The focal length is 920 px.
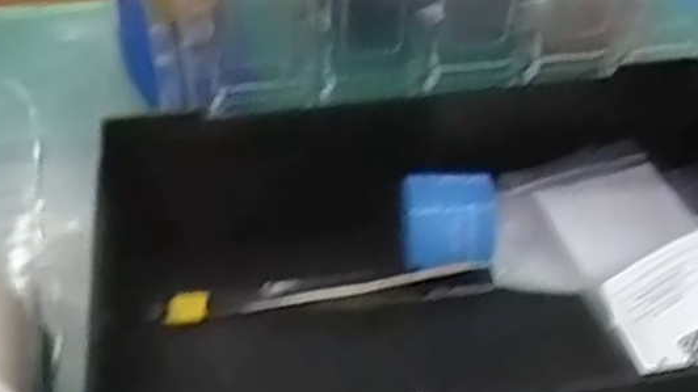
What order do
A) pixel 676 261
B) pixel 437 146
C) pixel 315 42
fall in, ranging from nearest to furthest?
pixel 676 261
pixel 315 42
pixel 437 146

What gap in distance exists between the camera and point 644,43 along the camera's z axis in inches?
15.25

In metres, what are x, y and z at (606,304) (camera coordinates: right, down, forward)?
(0.093, 0.039, 0.329)

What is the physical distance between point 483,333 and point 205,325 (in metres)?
0.103

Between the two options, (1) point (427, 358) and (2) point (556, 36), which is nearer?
(1) point (427, 358)

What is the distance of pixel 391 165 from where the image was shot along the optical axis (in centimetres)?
47.4

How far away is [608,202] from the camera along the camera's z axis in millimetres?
372

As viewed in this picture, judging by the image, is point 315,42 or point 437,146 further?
point 437,146

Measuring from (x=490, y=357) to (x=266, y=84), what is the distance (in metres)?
0.139

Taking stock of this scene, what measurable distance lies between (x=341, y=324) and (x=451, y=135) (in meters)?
0.157

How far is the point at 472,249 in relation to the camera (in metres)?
0.338

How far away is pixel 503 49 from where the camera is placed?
375 millimetres

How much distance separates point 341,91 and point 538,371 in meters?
0.137

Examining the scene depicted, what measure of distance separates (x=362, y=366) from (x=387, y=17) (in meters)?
0.133

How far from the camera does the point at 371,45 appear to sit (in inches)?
14.25

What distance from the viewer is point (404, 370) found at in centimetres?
33.6

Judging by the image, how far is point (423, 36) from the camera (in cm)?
36.3

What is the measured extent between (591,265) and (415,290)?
69mm

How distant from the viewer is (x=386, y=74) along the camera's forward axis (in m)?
0.375

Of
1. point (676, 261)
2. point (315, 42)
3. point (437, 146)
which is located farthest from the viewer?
point (437, 146)

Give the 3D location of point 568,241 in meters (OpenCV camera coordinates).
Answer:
(0.086, 0.018, 0.357)

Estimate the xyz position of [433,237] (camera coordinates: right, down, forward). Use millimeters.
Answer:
(31, 15, 338)

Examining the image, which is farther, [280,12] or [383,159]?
[383,159]
